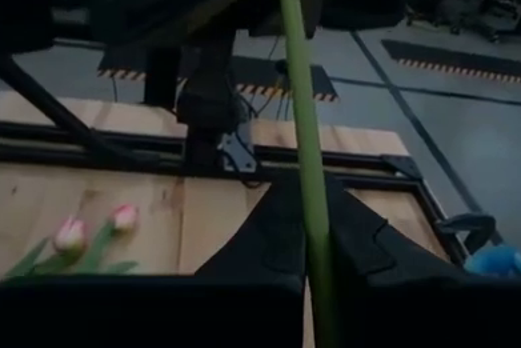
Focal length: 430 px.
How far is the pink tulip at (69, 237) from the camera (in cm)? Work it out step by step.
Real size ≈ 4.1 cm
Opposite edges: (69, 218), (69, 252)
Size in pixels = 252 - 218 = 34 px
Depth = focal length · real size / size in pixels = 430 · 4.1 / 34 = 51.9 cm
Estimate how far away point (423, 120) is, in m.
2.60
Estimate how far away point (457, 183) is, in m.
2.14
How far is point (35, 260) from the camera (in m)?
0.49
